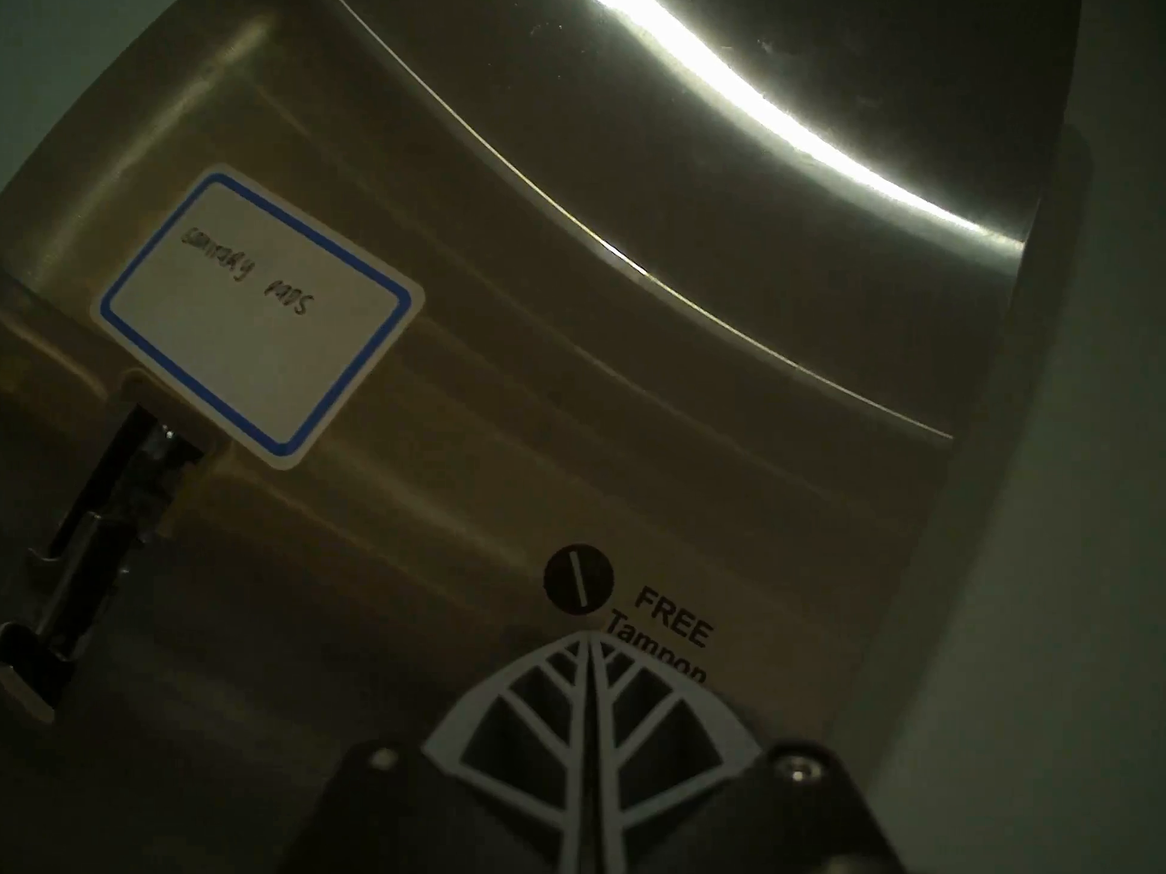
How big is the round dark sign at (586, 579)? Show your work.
Physical size ~ 1.9 cm
Edges: (543, 579), (614, 579)
Size in pixels = 614 - 543 = 71 px
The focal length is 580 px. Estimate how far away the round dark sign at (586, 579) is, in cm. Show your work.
Distance = focal length * physical size / size in pixels = 580 * 1.9 / 71 = 15.5 cm
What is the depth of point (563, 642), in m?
0.118
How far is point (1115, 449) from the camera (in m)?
0.217
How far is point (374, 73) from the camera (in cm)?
17.6
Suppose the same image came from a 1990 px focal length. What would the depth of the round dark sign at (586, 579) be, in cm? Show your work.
Distance = focal length * physical size / size in pixels = 1990 * 1.9 / 71 = 53.3 cm
